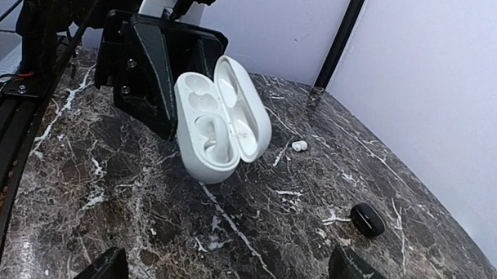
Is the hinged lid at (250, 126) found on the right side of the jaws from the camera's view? Yes
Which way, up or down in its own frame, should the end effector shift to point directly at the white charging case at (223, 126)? up
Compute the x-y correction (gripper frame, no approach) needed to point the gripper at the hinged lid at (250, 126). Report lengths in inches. right by 0.4; up by 1.2
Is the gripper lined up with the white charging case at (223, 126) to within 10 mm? No
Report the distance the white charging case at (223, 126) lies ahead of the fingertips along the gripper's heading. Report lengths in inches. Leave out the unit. 2.4
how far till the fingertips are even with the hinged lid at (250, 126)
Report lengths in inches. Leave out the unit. 2.2
